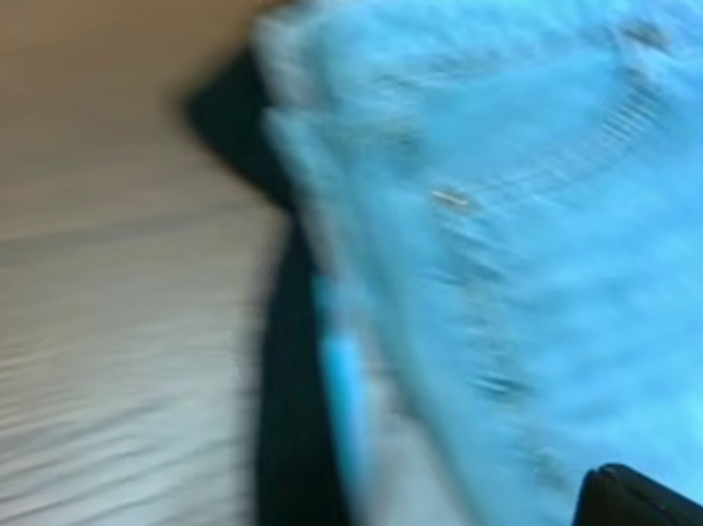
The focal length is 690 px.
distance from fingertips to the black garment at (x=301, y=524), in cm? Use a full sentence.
Distance from the claw tips to the black garment at (x=301, y=524) is estimated at 21 centimeters.
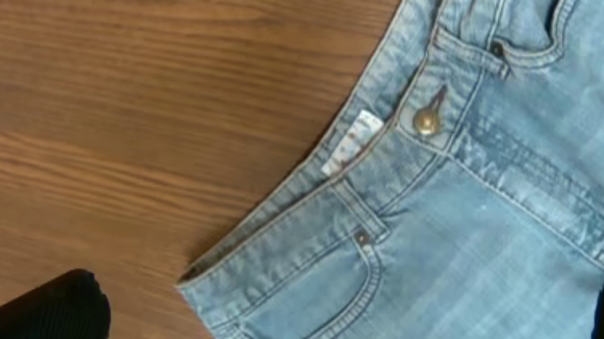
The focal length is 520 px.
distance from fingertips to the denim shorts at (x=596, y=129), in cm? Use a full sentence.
Distance from the claw tips to the denim shorts at (x=596, y=129) is estimated at 30 centimeters.
